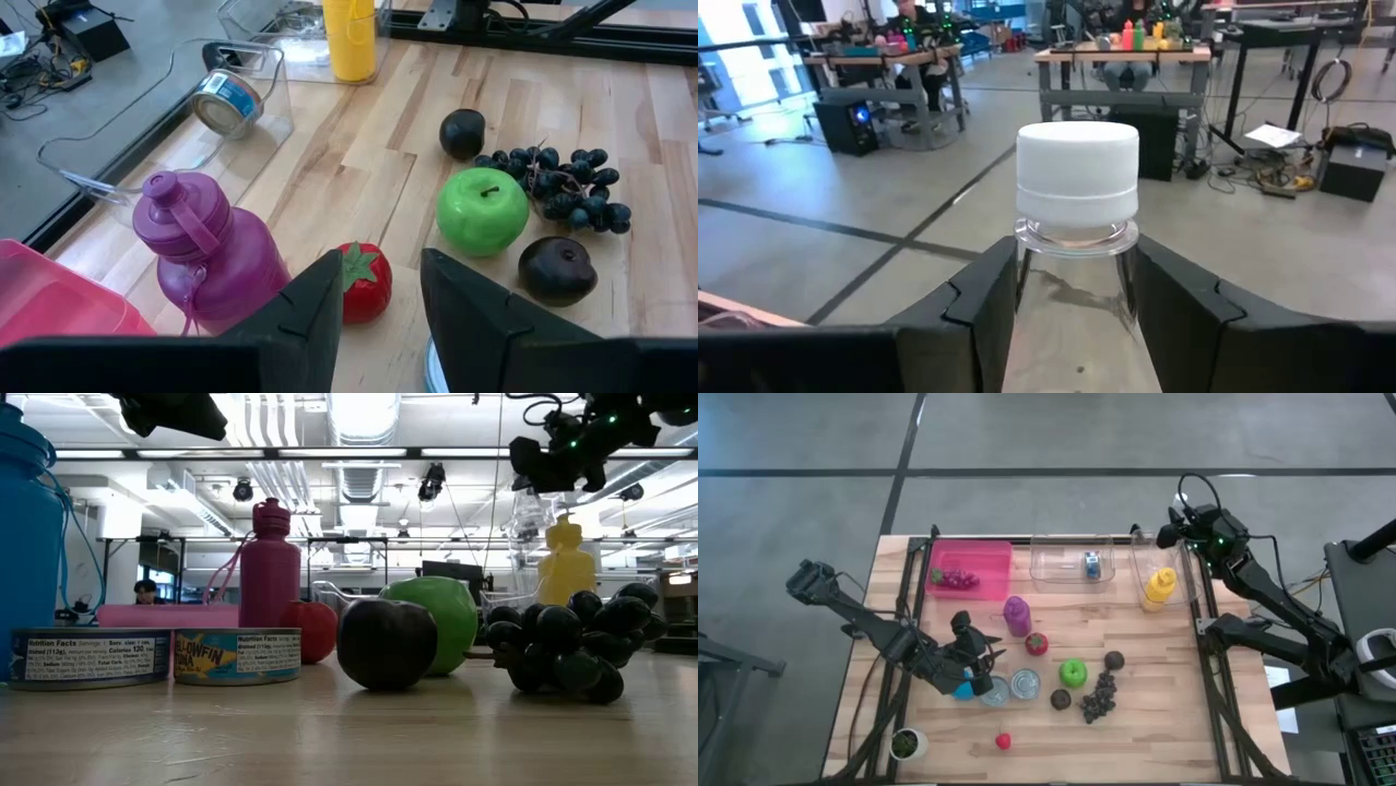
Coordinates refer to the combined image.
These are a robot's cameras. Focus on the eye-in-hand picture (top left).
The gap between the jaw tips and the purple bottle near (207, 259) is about 12.3cm.
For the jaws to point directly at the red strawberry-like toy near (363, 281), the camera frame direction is down.
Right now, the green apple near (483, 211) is 21.0cm from the gripper tips.
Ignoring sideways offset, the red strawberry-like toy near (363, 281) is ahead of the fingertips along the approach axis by 13.9cm.
